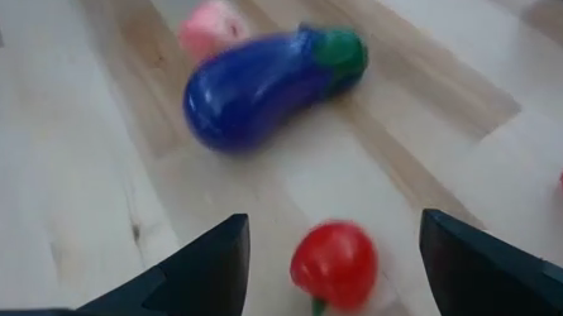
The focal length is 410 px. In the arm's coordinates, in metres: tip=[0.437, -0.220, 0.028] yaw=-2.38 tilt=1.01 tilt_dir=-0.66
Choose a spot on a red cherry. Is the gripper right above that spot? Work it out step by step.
Red cherry: pixel (334, 264)
Where the gripper would land: (339, 247)
Gap right in the picture ~ -0.002 m
Gap up in the picture ~ -0.005 m
Picture right, in the arm's axes = (cos(yaw), sin(yaw)) = (cos(-2.38), sin(-2.38)) = (-0.724, -0.690)
Picture up, in the arm's axes = (-sin(yaw), cos(yaw)) = (0.690, -0.724)
Move = gap right * picture right + gap up * picture up = -0.002 * (-0.724, -0.690) + (-0.005) * (0.690, -0.724) = (-0.002, 0.005) m
Target = tip + move = (0.437, -0.220) + (-0.002, 0.005) = (0.435, -0.215) m
Distance to move = sqrt((-0.002)**2 + 0.005**2) = 0.005 m
Lined up (within 0.02 m)? 0.005 < 0.02, so yes
